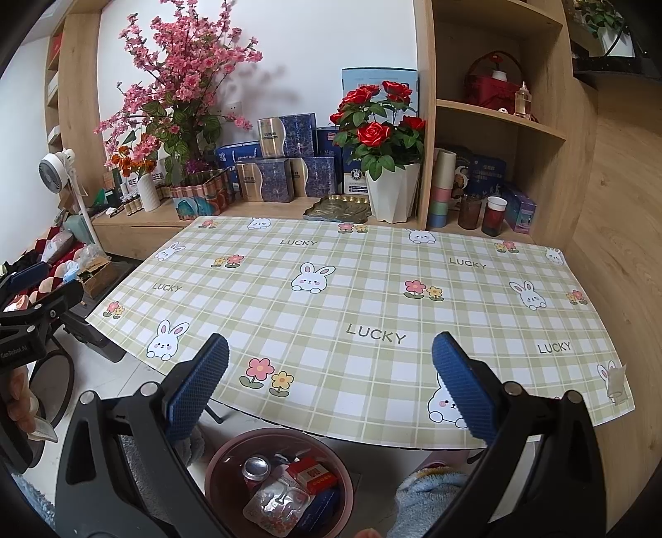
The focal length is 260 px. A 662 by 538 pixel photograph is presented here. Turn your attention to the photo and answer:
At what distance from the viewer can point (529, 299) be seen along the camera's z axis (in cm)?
42.2

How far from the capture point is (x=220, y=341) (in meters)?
0.101

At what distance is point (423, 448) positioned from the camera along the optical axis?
235mm

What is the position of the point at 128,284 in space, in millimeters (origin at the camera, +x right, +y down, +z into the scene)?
(-541, 50, 519)

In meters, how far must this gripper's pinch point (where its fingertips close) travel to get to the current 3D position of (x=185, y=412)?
0.082

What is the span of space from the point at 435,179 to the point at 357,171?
0.352 meters

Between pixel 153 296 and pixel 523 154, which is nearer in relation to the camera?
pixel 153 296

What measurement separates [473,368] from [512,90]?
91.0 centimetres

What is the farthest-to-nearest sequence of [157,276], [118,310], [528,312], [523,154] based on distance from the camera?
[523,154] > [157,276] > [118,310] > [528,312]

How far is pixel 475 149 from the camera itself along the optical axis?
2.651 ft

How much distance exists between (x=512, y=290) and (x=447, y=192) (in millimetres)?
348

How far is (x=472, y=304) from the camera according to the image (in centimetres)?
42.8

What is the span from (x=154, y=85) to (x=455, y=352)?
48.93 inches

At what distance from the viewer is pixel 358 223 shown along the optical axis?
0.768 metres

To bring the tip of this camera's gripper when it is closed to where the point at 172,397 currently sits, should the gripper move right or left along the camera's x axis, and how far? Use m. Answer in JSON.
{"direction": "left", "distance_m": 0.054}

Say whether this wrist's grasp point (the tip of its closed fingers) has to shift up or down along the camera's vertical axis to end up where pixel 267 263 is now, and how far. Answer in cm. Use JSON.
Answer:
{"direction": "up", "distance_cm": 4.0}

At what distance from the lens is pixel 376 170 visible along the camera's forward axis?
0.591 meters

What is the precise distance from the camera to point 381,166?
0.585 meters

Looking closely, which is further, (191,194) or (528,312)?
(191,194)

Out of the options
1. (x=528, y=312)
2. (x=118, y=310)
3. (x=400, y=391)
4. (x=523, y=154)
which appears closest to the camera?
(x=400, y=391)

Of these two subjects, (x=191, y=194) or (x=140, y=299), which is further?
(x=191, y=194)

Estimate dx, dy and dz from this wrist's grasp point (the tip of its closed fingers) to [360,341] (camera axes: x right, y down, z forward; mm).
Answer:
(45, 82, 253)

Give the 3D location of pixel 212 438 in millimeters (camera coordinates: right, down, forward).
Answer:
(-393, 574, 631)

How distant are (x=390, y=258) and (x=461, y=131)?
2.149 ft

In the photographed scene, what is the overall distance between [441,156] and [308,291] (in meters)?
0.511

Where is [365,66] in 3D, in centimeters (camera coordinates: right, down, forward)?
(13.4, -76.7, 75.8)

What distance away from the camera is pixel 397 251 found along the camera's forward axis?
0.585 m
